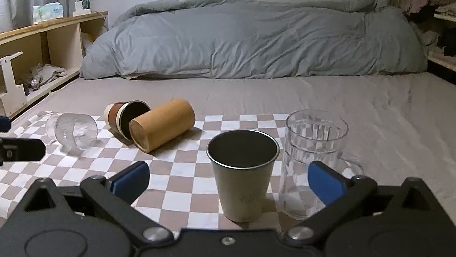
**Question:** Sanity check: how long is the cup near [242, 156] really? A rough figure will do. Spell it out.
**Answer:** Four inches

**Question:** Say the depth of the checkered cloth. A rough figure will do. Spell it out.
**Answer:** Thirteen inches

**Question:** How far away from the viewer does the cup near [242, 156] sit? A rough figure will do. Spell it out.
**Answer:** Twelve inches

